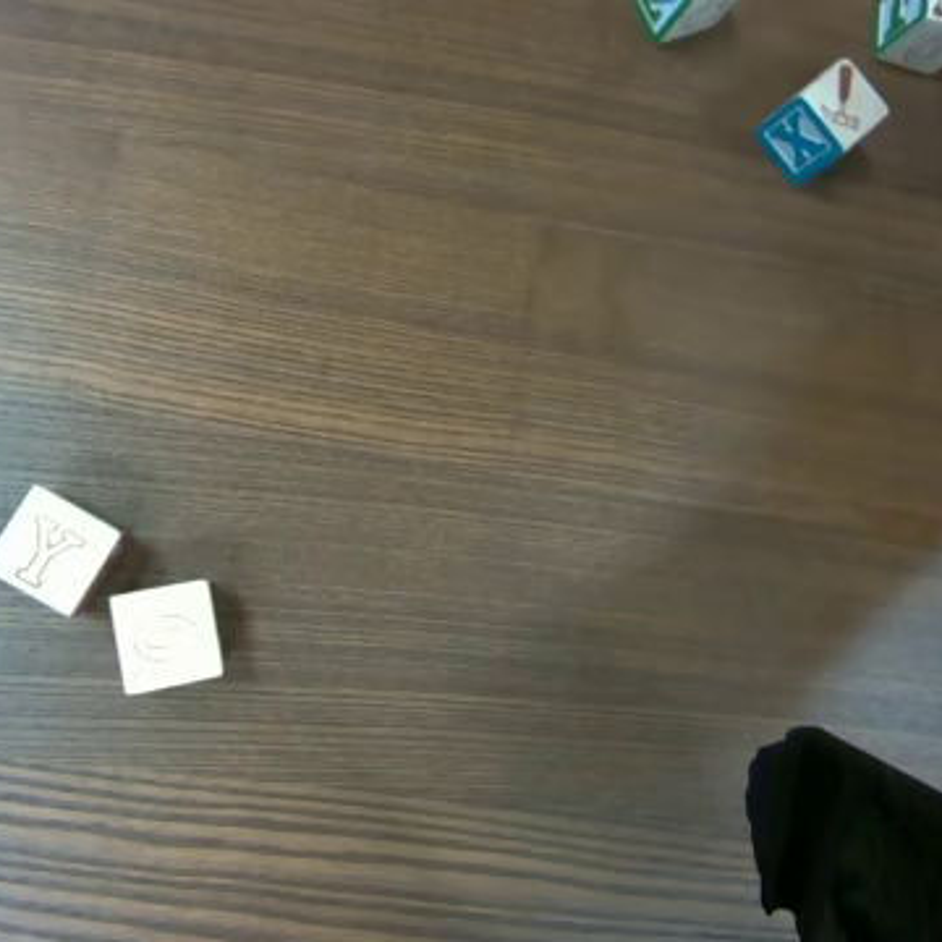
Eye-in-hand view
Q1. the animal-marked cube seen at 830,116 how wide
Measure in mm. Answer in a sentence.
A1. Side to side, the width of the animal-marked cube seen at 830,116 is about 29 millimetres.

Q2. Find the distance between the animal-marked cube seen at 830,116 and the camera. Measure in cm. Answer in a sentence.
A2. Relative to the camera, the animal-marked cube seen at 830,116 sits at a depth of 33.1 centimetres.

